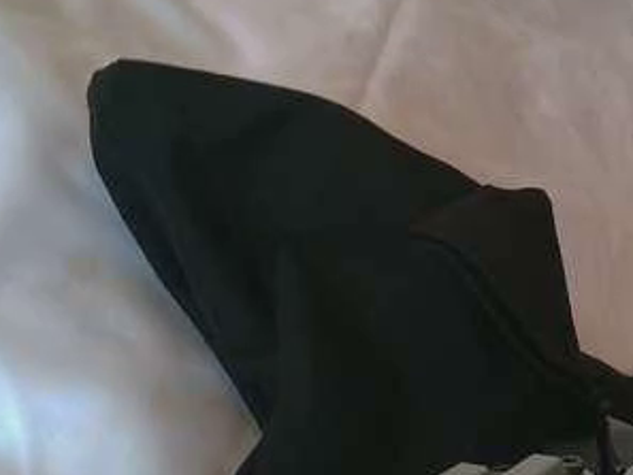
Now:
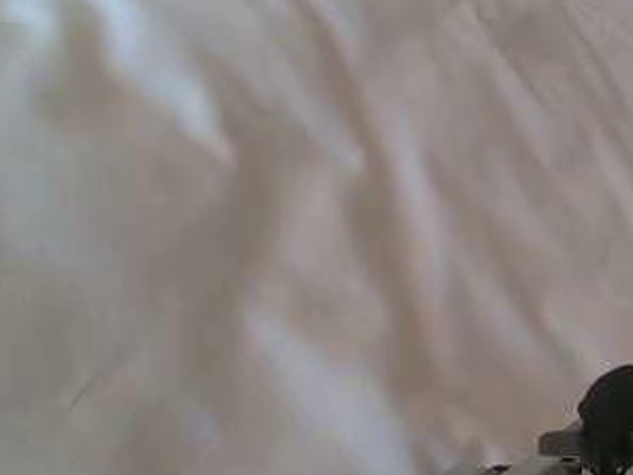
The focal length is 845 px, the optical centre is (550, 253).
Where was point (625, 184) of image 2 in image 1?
out of view
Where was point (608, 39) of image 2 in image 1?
out of view
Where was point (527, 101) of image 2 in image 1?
out of view
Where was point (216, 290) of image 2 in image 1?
out of view
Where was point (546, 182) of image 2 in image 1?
out of view
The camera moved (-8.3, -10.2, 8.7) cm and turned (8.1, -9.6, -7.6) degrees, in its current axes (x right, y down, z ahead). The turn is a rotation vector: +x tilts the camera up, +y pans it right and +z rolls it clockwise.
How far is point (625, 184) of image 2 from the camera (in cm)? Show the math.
Match in image 1: out of view, so can't triangulate
Depth: about 44.6 cm
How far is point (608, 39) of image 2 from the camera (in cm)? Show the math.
Match in image 1: out of view, so can't triangulate
Depth: about 61.9 cm
